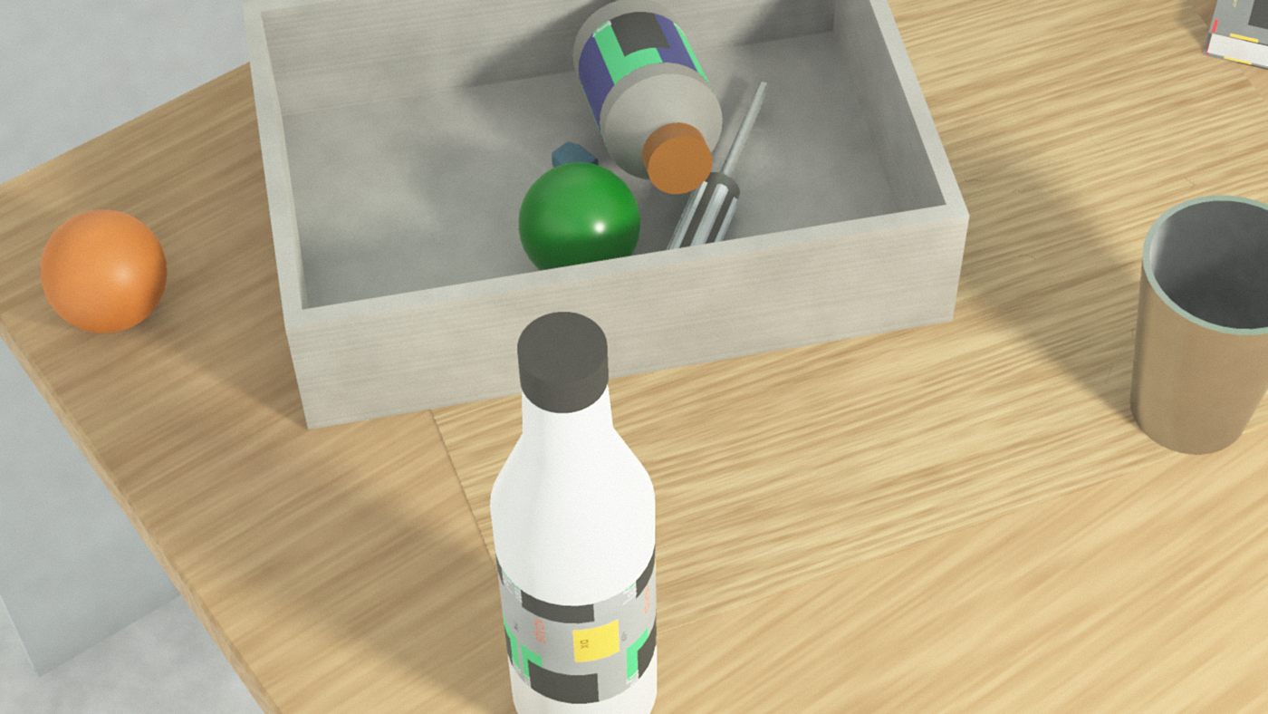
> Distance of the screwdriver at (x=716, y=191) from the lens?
about 1.052 m
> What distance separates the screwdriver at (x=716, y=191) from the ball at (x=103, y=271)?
about 0.284 m
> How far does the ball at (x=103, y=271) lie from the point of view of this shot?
about 0.997 m
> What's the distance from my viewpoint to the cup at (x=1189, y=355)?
about 0.925 m
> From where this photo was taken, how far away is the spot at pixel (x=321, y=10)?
about 1.065 m
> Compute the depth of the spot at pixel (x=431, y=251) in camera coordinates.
about 1.061 m
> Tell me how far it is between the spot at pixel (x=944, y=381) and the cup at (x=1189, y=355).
about 0.127 m
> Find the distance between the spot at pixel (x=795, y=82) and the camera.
about 1.125 m
